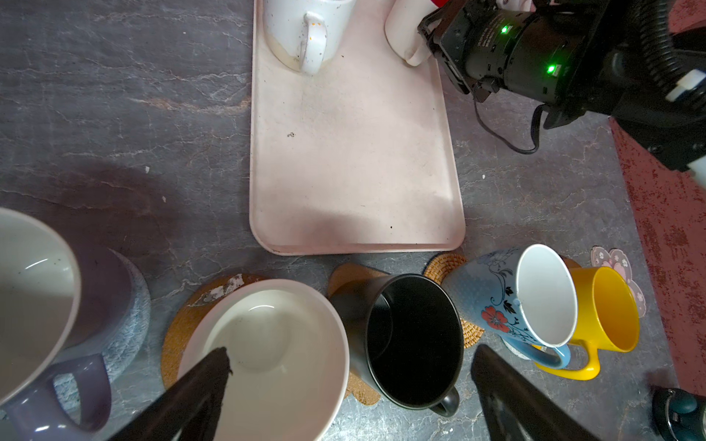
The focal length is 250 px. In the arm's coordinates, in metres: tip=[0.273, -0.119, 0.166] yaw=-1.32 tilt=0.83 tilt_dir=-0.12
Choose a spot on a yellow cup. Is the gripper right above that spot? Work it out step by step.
Yellow cup: at (609, 320)
Going straight down, the gripper lands at: (291, 328)
Gap right in the picture: about 0.355 m
Gap up in the picture: about -0.002 m
Picture right, in the arm's axes = (cos(yaw), sin(yaw)) = (cos(-1.32), sin(-1.32)) = (0.248, -0.969)
Picture up, in the arm's axes = (-sin(yaw), cos(yaw)) = (0.969, 0.248)
Move = gap right * picture right + gap up * picture up = 0.355 * (0.248, -0.969) + (-0.002) * (0.969, 0.248) = (0.086, -0.344) m
Target = tip + move = (0.273, -0.119) + (0.086, -0.344) = (0.359, -0.463) m
Distance to move = sqrt(0.086^2 + (-0.344)^2) = 0.355 m
Lined up (within 0.02 m)? 0.355 >= 0.02, so no
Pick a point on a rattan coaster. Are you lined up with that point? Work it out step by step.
Rattan coaster: at (214, 291)
Going straight down, the gripper lands at: (291, 328)
Gap right in the picture: about -0.062 m
Gap up in the picture: about 0.027 m
Picture right, in the arm's axes = (cos(yaw), sin(yaw)) = (cos(-1.32), sin(-1.32)) = (0.248, -0.969)
Picture up, in the arm's axes = (-sin(yaw), cos(yaw)) = (0.969, 0.248)
Move = gap right * picture right + gap up * picture up = -0.062 * (0.248, -0.969) + 0.027 * (0.969, 0.248) = (0.011, 0.067) m
Target = tip + move = (0.273, -0.119) + (0.011, 0.067) = (0.284, -0.052) m
Distance to move = sqrt(0.011^2 + 0.067^2) = 0.068 m
Lined up (within 0.02 m)? 0.068 >= 0.02, so no
